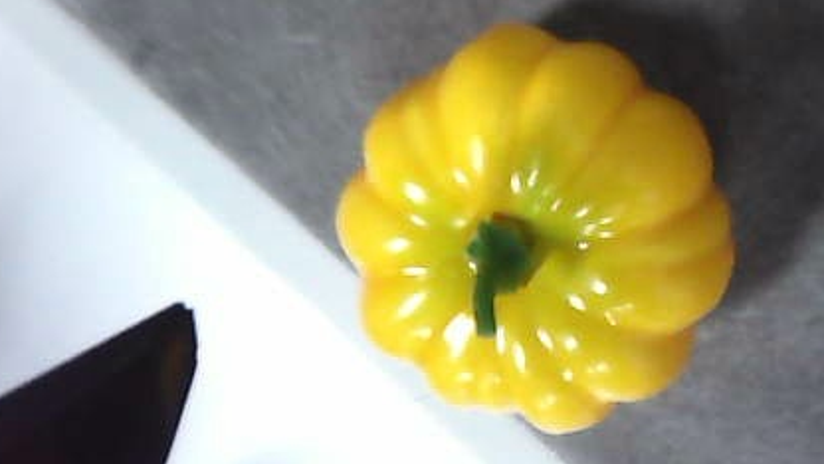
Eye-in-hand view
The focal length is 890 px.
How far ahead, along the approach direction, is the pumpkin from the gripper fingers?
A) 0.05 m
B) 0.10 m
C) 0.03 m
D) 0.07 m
A
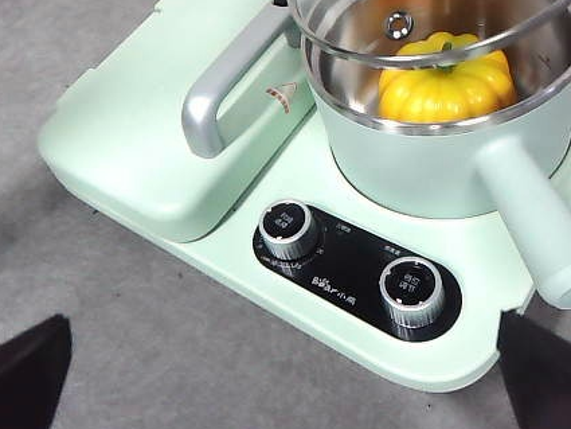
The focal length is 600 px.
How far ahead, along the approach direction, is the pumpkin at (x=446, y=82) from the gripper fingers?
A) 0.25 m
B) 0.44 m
A
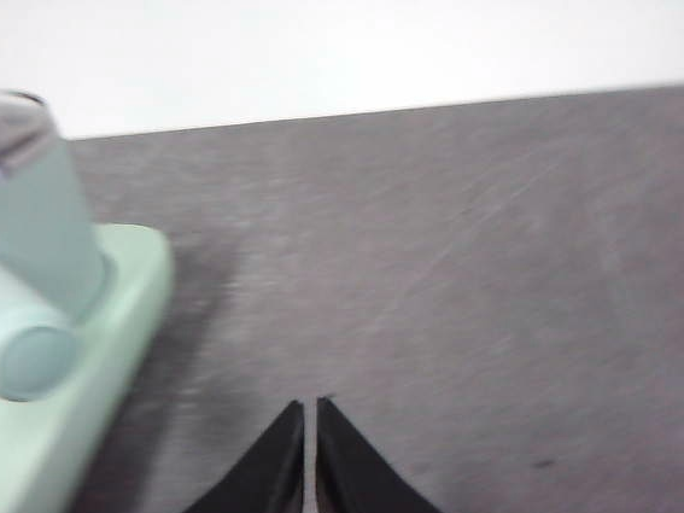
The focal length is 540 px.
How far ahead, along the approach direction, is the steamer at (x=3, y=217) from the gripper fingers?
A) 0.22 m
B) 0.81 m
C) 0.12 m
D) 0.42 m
C
